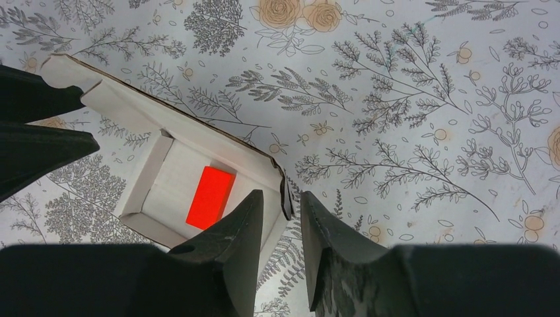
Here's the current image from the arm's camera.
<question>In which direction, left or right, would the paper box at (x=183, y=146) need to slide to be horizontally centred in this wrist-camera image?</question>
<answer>right</answer>
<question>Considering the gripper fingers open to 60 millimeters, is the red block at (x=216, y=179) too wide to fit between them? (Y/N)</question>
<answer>N</answer>
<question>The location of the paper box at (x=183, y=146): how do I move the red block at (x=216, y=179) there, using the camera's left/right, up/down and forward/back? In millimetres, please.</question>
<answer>left by 35 millimeters, up by 28 millimeters, forward by 21 millimeters</answer>
